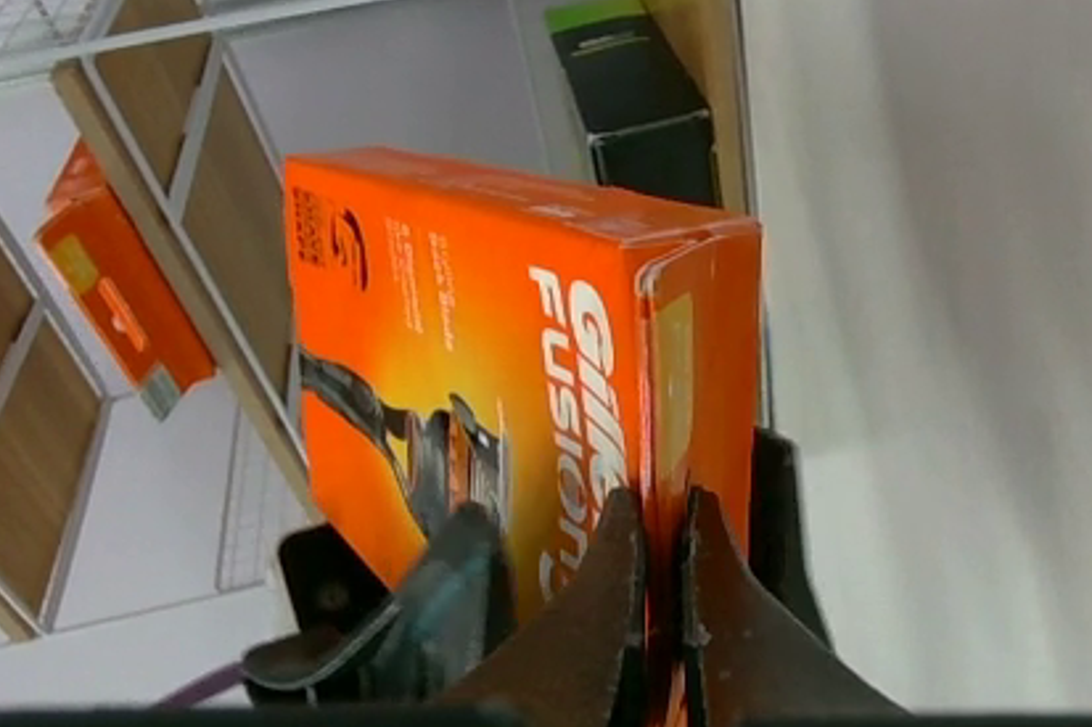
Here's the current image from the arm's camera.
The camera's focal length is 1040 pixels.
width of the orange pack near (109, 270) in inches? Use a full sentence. The orange pack near (109, 270) is roughly 1.3 inches across.
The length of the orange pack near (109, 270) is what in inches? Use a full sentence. Along its longest axis, the orange pack near (109, 270) measures 3.8 inches.
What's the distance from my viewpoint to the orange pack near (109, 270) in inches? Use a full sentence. Looking through the camera, the orange pack near (109, 270) is about 16.0 inches away.
